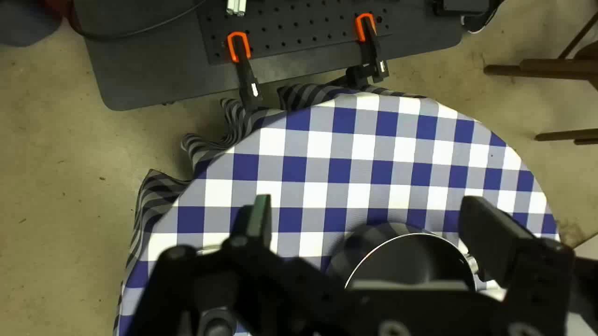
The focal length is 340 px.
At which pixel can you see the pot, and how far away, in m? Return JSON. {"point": [416, 261], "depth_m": 0.6}
